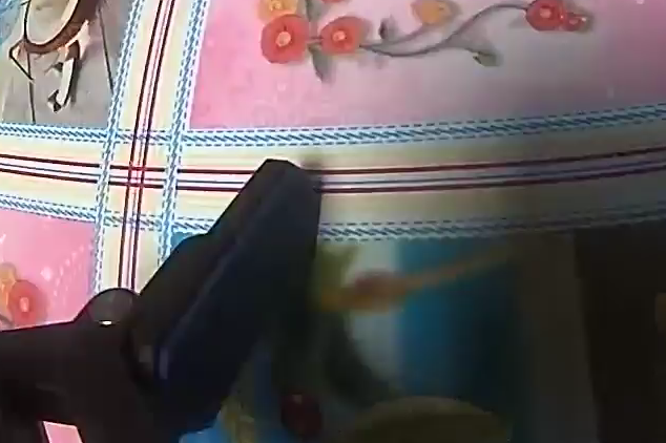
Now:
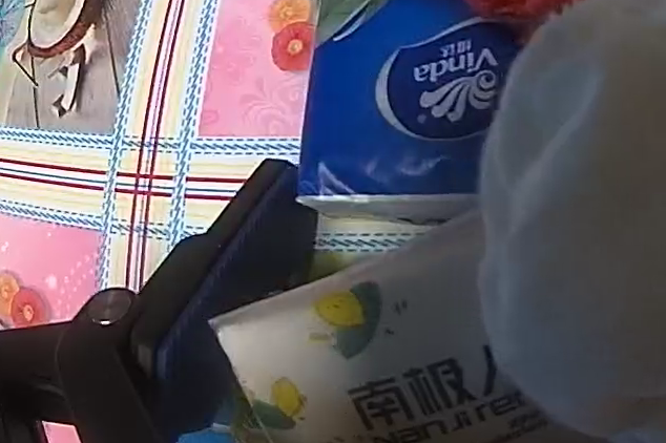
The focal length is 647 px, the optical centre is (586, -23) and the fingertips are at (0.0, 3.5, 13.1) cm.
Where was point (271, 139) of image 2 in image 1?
[260, 130]
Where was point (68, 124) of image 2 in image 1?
[63, 118]
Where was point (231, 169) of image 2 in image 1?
[222, 160]
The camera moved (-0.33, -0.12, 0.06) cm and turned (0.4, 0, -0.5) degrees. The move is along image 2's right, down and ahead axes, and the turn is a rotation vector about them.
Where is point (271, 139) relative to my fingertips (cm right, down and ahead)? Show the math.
In image 1: (260, 130)
Lens distortion: too large to triangulate
Depth by eye ≈ 11.8 cm
Right of the camera ≈ -6.4 cm
Down from the camera ≈ 3.3 cm
Offset = (right, down, depth) − fingertips = (-6.4, 3.3, 11.8) − (0.0, 3.5, 13.1) = (-6.4, -0.2, -1.3) cm
Between the fingers? no
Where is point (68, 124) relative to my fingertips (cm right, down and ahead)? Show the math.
In image 1: (63, 118)
Lens distortion: too large to triangulate
Depth by eye ≈ 11.5 cm
Right of the camera ≈ -12.4 cm
Down from the camera ≈ 3.5 cm
Offset = (right, down, depth) − fingertips = (-12.4, 3.5, 11.5) − (0.0, 3.5, 13.1) = (-12.4, 0.0, -1.6) cm
Between the fingers? no
